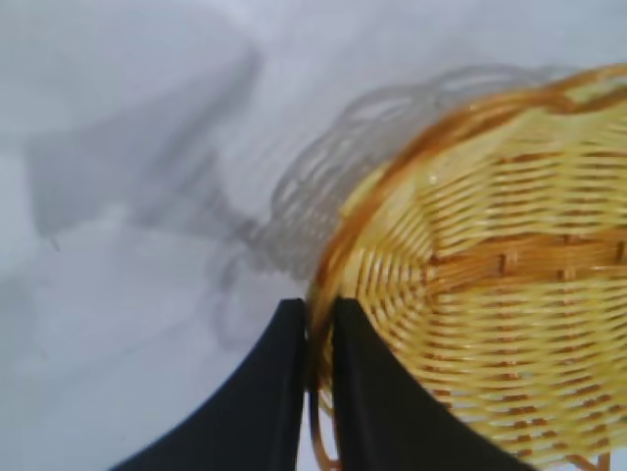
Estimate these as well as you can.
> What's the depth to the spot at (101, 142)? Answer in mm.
The camera is 157 millimeters from the spot at (101, 142).
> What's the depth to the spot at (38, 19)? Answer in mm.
The camera is 146 millimeters from the spot at (38, 19).
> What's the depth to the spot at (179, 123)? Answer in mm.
The camera is 160 millimeters from the spot at (179, 123).
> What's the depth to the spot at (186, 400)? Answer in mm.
The camera is 186 millimeters from the spot at (186, 400).
